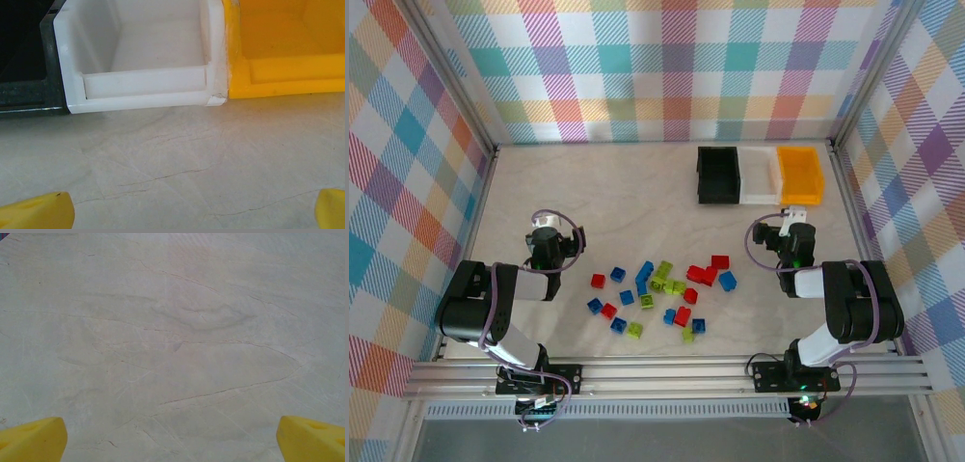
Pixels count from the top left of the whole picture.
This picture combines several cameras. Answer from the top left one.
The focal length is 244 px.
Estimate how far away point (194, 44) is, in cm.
27.7
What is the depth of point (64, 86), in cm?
17.8
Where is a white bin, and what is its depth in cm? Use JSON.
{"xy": [143, 37], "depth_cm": 29.4}
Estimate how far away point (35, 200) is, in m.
0.08
